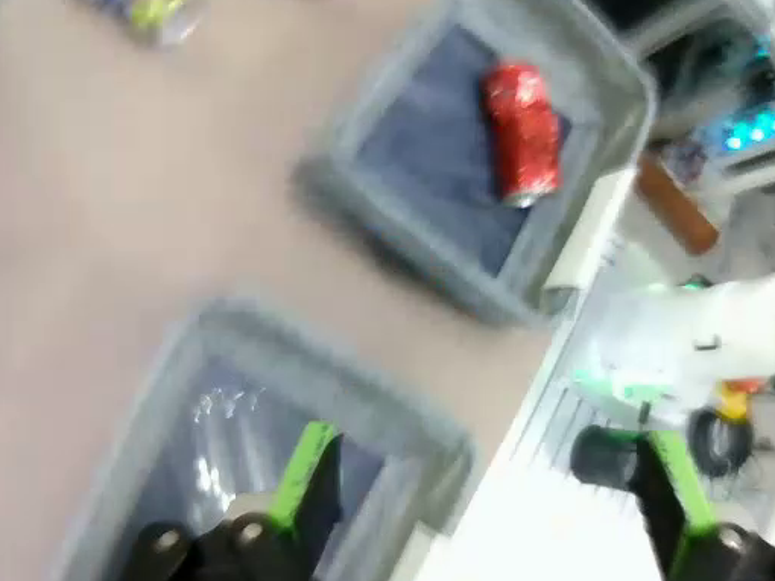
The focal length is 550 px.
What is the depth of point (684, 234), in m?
1.824
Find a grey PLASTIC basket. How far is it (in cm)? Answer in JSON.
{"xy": [509, 0], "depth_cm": 46.9}
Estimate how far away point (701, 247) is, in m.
1.837
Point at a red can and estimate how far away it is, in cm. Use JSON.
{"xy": [520, 107], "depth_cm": 46.5}
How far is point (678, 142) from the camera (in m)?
1.757
